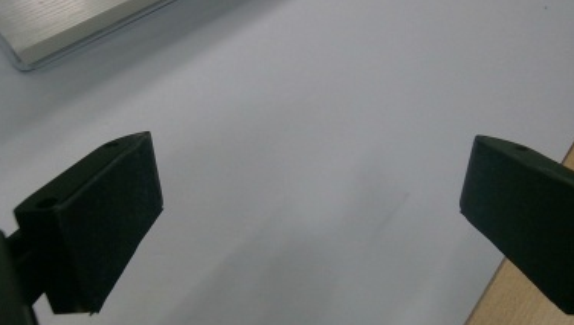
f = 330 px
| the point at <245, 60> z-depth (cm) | 20.3 |
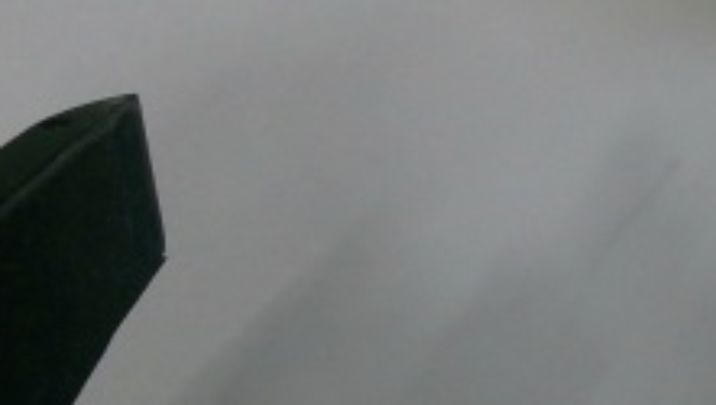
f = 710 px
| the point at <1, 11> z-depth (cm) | 17.0 |
